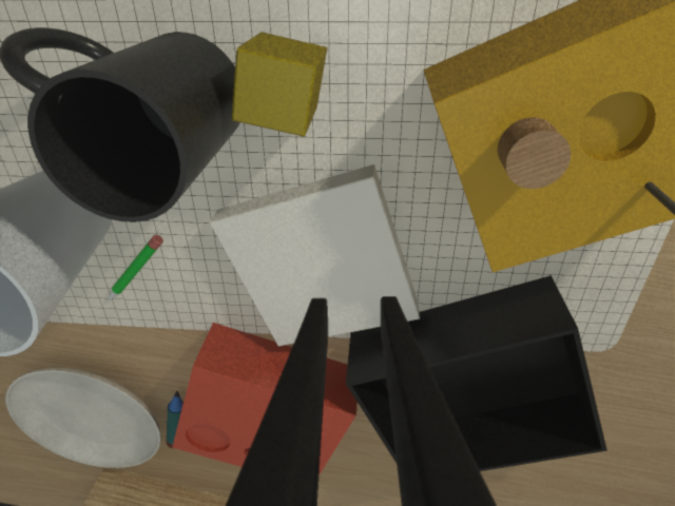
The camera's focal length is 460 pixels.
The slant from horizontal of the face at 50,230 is 83 degrees.
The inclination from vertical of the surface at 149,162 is 0 degrees.
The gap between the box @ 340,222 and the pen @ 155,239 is 2 inches.
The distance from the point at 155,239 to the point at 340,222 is 6 inches.
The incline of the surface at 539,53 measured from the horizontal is 89 degrees.
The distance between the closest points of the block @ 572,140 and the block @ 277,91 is 2 inches.
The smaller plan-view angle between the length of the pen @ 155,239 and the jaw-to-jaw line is 46 degrees.
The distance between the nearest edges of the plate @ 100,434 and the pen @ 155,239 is 4 inches.
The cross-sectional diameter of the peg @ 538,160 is 1 inch.
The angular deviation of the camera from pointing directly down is 34 degrees.
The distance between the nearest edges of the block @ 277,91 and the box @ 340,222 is 2 inches.
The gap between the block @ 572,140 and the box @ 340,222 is 2 inches.
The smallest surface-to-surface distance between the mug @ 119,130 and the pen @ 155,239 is 3 inches.
